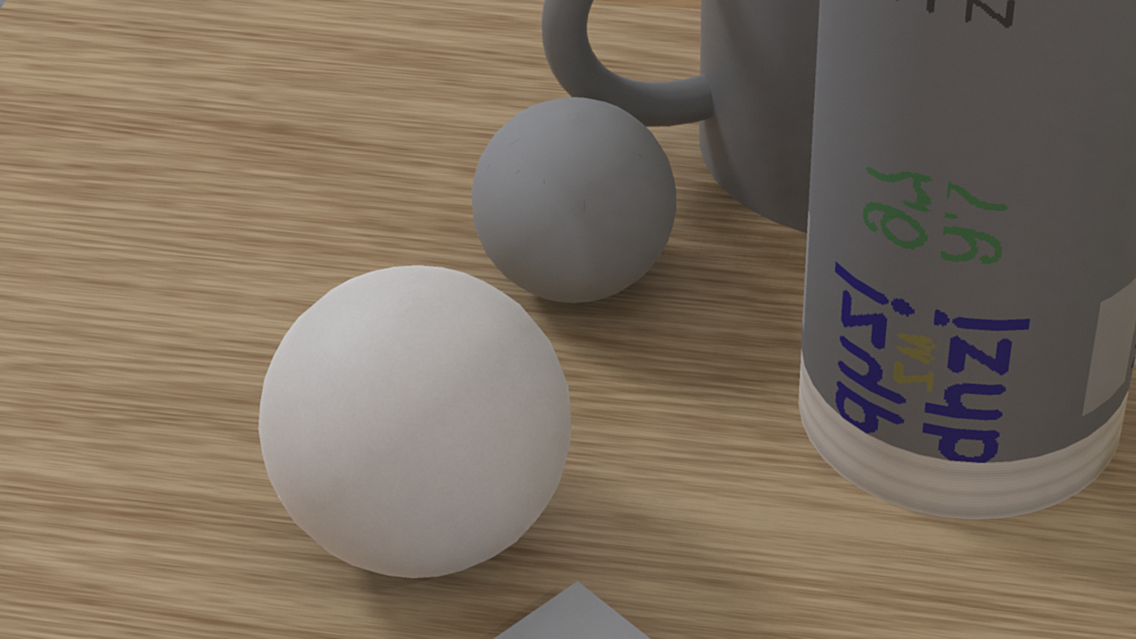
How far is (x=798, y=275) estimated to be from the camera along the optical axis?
48.7 centimetres

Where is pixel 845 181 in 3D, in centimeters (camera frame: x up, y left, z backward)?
(2.4, -4.9, -39.9)

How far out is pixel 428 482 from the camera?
0.387 metres

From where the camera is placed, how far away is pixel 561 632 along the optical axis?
1.332ft

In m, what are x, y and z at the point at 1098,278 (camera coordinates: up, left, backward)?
(0.007, -0.093, -0.398)

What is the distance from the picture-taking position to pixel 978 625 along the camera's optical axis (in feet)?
1.347

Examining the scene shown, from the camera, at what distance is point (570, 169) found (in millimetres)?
454

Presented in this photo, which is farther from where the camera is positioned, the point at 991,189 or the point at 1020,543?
the point at 1020,543

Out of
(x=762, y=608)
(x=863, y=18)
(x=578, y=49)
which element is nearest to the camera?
(x=863, y=18)

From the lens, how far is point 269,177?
51.9 cm

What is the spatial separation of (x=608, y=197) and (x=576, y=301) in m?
0.028

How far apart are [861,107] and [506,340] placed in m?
0.073

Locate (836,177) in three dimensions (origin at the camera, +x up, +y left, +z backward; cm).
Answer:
(2.5, -4.8, -40.1)

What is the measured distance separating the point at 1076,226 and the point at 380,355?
0.121m

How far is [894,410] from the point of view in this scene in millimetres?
419

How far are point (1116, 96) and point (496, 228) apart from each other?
0.139m

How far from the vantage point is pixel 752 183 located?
19.69 inches

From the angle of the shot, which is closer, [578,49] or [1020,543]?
[1020,543]

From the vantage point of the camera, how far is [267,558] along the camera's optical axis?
1.404ft

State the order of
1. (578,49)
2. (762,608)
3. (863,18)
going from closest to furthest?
(863,18) → (762,608) → (578,49)

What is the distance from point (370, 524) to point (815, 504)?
92 millimetres

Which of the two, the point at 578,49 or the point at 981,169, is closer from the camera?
the point at 981,169

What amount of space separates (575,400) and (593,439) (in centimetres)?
1.2
